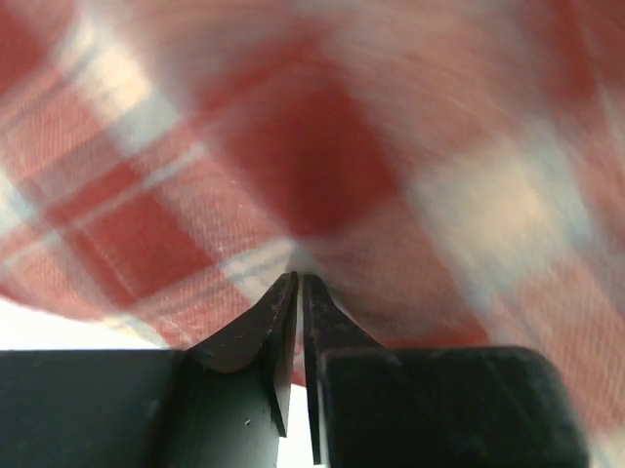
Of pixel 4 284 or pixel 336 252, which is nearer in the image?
pixel 336 252

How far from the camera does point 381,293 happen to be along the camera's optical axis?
0.451ft

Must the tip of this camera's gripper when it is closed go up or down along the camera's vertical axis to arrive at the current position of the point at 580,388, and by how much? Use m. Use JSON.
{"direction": "down", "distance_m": 0.037}

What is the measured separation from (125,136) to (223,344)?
3.65 inches

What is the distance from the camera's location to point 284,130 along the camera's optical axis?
0.391 feet

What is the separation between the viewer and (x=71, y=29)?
122 millimetres

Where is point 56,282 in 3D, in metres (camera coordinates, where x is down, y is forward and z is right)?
(0.020, 0.178, -0.122)

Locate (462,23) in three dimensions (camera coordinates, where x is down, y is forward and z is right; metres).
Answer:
(-0.055, 0.097, 0.038)

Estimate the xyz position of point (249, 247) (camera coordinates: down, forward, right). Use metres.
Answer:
(0.003, 0.141, -0.024)

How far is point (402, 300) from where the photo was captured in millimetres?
137

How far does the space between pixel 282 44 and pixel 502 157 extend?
0.232 feet

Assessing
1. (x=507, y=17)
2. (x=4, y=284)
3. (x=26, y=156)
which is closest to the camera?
(x=507, y=17)

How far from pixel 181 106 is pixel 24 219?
99 millimetres

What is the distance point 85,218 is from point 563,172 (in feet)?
0.564

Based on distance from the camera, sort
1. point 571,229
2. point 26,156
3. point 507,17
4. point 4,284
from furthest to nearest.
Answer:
point 4,284 > point 26,156 > point 571,229 > point 507,17

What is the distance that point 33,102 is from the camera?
0.138m

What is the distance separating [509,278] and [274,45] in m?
0.103

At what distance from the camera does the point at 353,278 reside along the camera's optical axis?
13.7 centimetres

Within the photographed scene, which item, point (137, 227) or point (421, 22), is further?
point (137, 227)

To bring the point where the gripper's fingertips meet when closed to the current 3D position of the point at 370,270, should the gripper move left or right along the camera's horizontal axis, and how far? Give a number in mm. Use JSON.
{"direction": "right", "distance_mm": 25}

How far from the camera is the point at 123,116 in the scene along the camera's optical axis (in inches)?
5.15

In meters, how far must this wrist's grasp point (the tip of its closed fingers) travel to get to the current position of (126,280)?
0.078

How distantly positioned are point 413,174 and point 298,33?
0.171 feet

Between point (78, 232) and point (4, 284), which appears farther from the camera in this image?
point (4, 284)

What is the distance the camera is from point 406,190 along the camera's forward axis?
0.119 m

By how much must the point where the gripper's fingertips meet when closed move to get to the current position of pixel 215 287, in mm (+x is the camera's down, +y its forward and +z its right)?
(3, 4, -34)

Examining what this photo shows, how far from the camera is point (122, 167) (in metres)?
0.140
